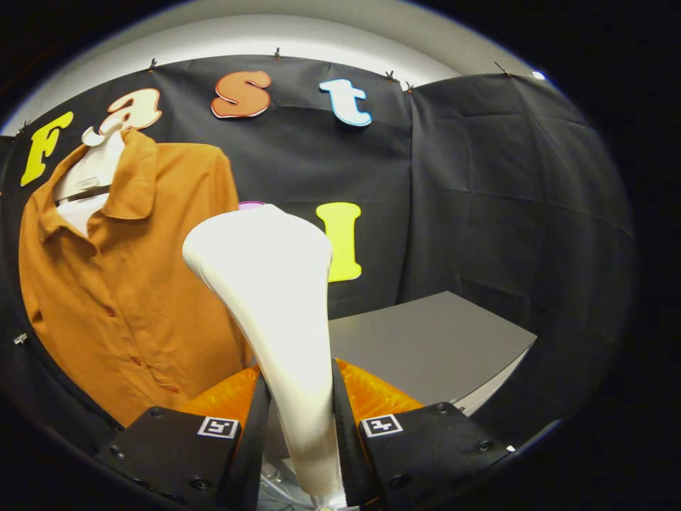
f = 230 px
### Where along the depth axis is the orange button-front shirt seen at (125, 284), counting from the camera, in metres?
0.200 m.

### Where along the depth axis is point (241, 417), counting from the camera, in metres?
0.065 m.

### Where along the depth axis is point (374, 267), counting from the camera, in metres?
0.978 m.

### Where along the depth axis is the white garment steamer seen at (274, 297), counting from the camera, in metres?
0.107 m.

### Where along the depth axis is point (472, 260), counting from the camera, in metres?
0.919 m.

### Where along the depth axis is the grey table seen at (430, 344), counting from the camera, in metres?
0.403 m.

